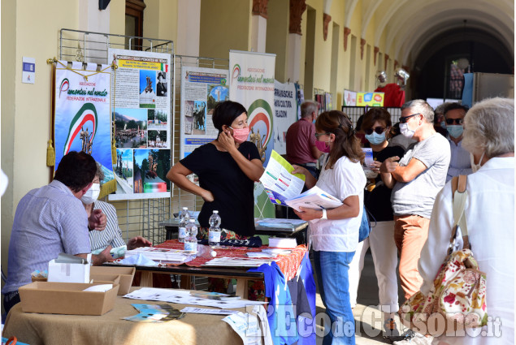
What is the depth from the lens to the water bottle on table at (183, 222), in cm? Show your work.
Edges: (186, 207), (180, 241)
Real span parallel to the image plane ≈ 23.0 cm
Apparent span = sqrt((186 - 180)^2 + (241 - 207)^2) = 35 px
Focal length ≈ 670 px
Distance = focal length * real span / apparent span = 670 * 23.0 / 35 = 440.3 cm
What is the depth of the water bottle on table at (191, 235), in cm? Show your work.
Edges: (192, 218), (190, 252)
Real span parallel to the image plane ≈ 20.5 cm
Apparent span = sqrt((192 - 190)^2 + (252 - 218)^2) = 34 px
Distance = focal length * real span / apparent span = 670 * 20.5 / 34 = 404.0 cm
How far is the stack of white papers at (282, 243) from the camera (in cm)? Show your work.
Edges: (268, 242), (297, 243)
Real span parallel to the image plane ≈ 18.3 cm
Apparent span = sqrt((297 - 268)^2 + (243 - 242)^2) = 29 px
Distance = focal length * real span / apparent span = 670 * 18.3 / 29 = 422.8 cm
